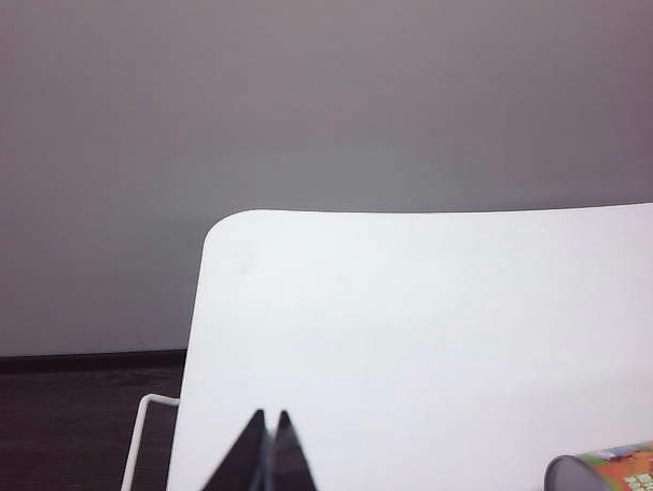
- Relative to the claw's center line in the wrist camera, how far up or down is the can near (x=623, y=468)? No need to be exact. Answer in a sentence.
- The gripper's vertical error to the can near (x=623, y=468), expressed in its own frame, is 136 mm down.
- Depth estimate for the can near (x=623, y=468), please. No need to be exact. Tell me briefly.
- The depth at the can near (x=623, y=468) is 237 mm.
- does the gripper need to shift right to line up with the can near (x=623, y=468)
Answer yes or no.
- yes
